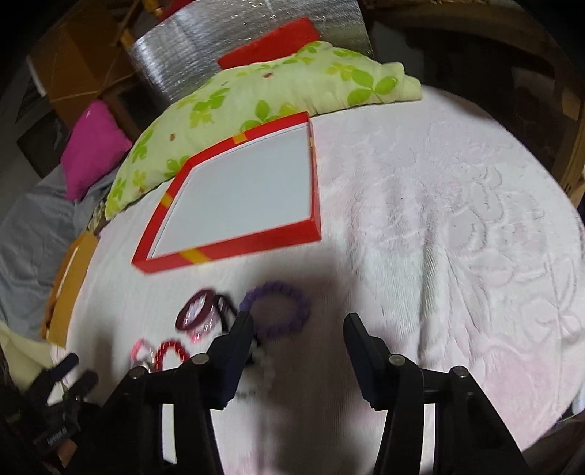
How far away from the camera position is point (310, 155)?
0.950 ft

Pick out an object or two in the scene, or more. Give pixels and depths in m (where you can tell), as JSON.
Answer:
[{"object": "purple bracelet", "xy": [278, 309]}, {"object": "red box", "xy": [234, 250], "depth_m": 0.222}]

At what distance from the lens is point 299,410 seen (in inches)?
5.34

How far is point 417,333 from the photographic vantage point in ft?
0.450

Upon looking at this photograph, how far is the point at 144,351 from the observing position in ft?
0.692

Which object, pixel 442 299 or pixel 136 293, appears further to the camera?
pixel 136 293

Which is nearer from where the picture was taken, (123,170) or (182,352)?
(182,352)

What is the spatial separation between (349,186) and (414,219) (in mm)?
85

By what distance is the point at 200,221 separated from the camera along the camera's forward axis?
0.948ft

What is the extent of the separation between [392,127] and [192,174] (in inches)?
15.11

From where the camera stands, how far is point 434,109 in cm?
29.5

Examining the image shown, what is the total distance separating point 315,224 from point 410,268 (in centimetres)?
8.8

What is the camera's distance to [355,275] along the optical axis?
178 mm

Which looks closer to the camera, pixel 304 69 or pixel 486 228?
pixel 486 228

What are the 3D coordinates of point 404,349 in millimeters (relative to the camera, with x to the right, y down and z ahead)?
(76, 64, 135)

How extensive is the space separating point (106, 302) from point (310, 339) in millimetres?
384

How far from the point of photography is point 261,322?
18.2 cm

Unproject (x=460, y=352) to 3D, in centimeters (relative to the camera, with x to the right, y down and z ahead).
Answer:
(11.7, 6.8, 11.8)
